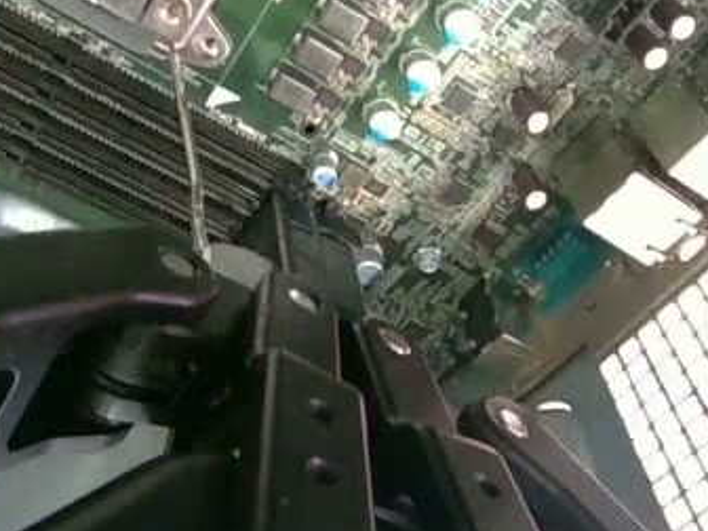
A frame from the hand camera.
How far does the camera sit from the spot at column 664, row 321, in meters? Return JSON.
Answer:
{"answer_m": 0.204}
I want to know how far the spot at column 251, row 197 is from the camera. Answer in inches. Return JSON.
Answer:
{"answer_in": 8.6}
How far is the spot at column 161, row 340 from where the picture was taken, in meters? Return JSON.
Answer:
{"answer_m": 0.104}
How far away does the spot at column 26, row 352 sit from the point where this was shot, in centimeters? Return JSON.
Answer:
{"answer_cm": 8.7}
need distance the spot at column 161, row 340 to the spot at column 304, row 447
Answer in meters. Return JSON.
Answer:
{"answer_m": 0.029}
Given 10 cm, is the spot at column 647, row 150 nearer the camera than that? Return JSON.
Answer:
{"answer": false}
